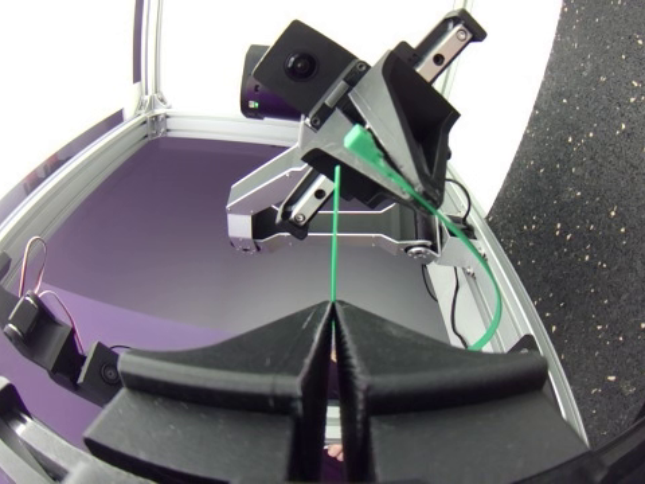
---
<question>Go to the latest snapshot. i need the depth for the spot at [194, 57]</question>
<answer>The depth at the spot at [194, 57] is 0.6 m.</answer>
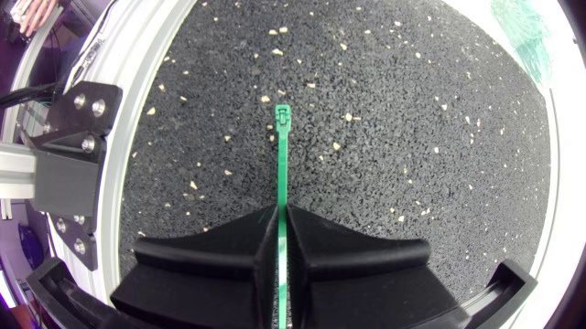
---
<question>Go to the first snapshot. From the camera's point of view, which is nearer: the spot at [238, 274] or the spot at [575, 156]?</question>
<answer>In the depth comparison of the spot at [238, 274] and the spot at [575, 156], the closer one is the spot at [575, 156].</answer>
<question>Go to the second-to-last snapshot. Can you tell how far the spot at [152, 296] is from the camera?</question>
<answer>The estimated depth of the spot at [152, 296] from the camera is 1.4 m.</answer>
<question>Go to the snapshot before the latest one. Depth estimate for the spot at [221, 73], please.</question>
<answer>The distance between the lens and the spot at [221, 73] is 0.7 m.</answer>
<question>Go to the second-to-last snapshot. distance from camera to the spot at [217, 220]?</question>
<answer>The depth of the spot at [217, 220] is 1.7 m.</answer>
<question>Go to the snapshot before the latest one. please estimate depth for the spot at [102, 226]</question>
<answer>The estimated depth of the spot at [102, 226] from the camera is 1.5 m.</answer>
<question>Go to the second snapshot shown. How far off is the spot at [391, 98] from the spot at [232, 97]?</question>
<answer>From the spot at [232, 97] to the spot at [391, 98] it is 0.1 m.</answer>
